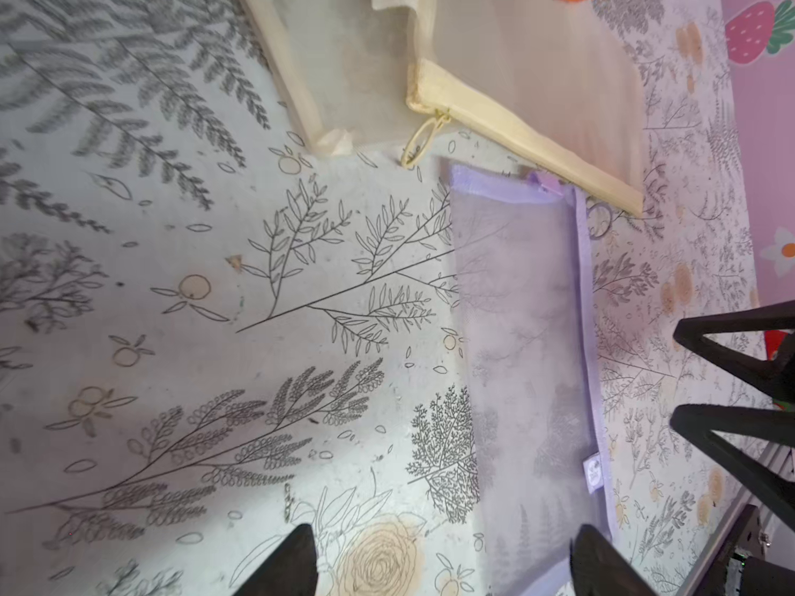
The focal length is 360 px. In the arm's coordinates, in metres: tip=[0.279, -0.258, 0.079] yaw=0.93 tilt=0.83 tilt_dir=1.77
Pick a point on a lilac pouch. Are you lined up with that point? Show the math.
Lilac pouch: at (517, 222)
Spot straight below the gripper: (354, 480)
Offset right in the image ~ 0.095 m
Offset up in the image ~ 0.125 m
Image right, in the arm's axes = (cos(yaw), sin(yaw)) = (cos(0.93), sin(0.93)) = (0.598, 0.802)
Image up, in the arm's axes = (-sin(yaw), cos(yaw)) = (-0.802, 0.598)
Move = offset right * image right + offset up * image up = 0.095 * (0.598, 0.802) + 0.125 * (-0.802, 0.598) = (-0.043, 0.151) m
Target = tip + move = (0.279, -0.258) + (-0.043, 0.151) = (0.236, -0.107) m
Length of the move = sqrt((-0.043)**2 + 0.151**2) = 0.157 m
Lined up (within 0.02 m)? 0.157 >= 0.02, so no
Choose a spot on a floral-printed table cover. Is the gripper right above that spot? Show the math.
Floral-printed table cover: at (206, 344)
Spot straight below the gripper: (354, 480)
Offset right in the image ~ -0.053 m
Offset up in the image ~ 0.050 m
Image right, in the arm's axes = (cos(yaw), sin(yaw)) = (cos(0.93), sin(0.93)) = (0.598, 0.802)
Image up, in the arm's axes = (-sin(yaw), cos(yaw)) = (-0.802, 0.598)
Move = offset right * image right + offset up * image up = -0.053 * (0.598, 0.802) + 0.050 * (-0.802, 0.598) = (-0.072, -0.013) m
Target = tip + move = (0.279, -0.258) + (-0.072, -0.013) = (0.207, -0.271) m
Length of the move = sqrt((-0.072)**2 + (-0.013)**2) = 0.073 m
Lined up (within 0.02 m)? 0.073 >= 0.02, so no
